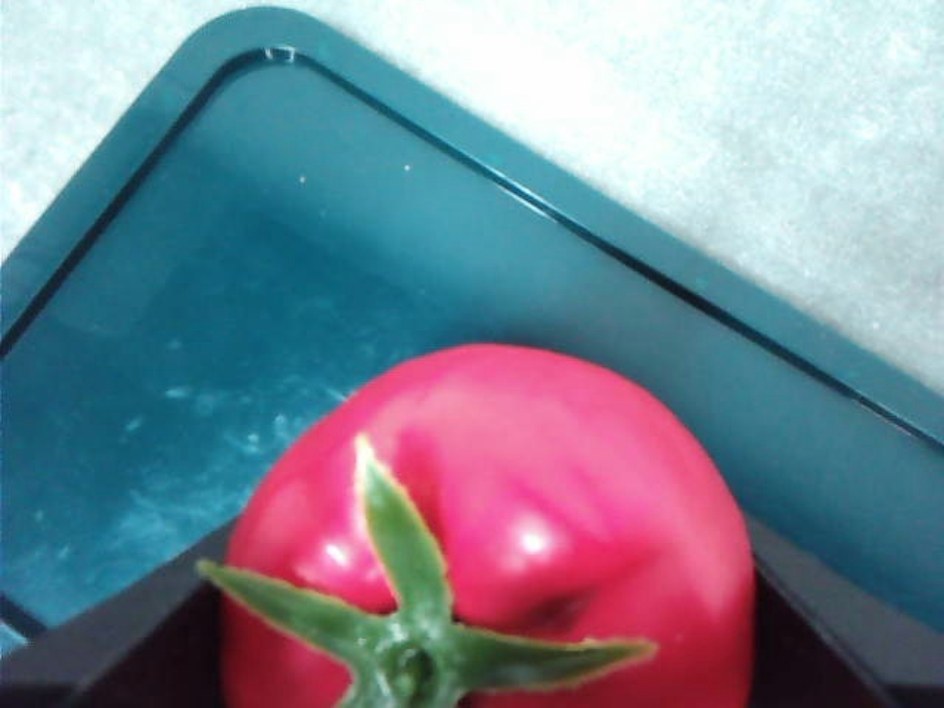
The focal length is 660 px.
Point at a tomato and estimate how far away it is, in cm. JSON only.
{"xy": [578, 512], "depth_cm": 8.0}
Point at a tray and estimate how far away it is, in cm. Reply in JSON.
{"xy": [292, 221], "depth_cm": 15.3}
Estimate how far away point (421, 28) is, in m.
0.17
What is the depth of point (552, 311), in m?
0.15
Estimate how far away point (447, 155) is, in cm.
15.6
